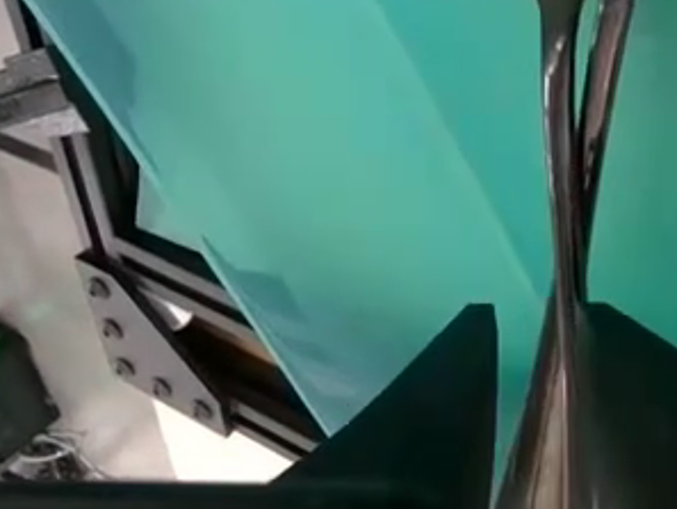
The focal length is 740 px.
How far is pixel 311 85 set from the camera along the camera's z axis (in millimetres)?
170

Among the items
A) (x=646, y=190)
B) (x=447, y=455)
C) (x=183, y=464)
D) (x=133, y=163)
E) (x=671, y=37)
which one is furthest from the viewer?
(x=183, y=464)

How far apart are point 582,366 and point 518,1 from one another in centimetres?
8.5

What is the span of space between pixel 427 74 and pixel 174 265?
0.387 feet

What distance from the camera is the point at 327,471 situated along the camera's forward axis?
0.06 metres

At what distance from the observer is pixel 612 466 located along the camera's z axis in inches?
3.31

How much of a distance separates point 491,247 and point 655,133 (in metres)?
0.05

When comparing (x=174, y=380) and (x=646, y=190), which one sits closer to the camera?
(x=646, y=190)

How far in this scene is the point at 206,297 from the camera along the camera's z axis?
250 mm

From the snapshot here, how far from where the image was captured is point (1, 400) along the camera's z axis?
2.91 m

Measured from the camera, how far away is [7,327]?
9.499ft

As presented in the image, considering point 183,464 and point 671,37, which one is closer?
point 671,37

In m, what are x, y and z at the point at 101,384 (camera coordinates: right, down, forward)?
(-0.782, 0.433, 2.692)

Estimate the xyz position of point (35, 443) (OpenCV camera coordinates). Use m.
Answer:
(-1.167, 0.736, 3.189)

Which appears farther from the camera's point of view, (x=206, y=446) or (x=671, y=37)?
(x=206, y=446)

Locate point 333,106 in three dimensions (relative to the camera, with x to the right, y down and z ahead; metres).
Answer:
(-0.001, -0.034, 0.172)

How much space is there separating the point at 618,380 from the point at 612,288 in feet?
0.34

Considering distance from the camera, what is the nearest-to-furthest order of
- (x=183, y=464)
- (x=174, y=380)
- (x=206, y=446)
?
1. (x=174, y=380)
2. (x=206, y=446)
3. (x=183, y=464)

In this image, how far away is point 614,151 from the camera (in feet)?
0.50

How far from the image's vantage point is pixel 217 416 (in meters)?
0.28

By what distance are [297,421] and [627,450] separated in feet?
0.64

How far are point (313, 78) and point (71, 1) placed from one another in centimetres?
5.3

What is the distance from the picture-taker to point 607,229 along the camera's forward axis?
0.17m
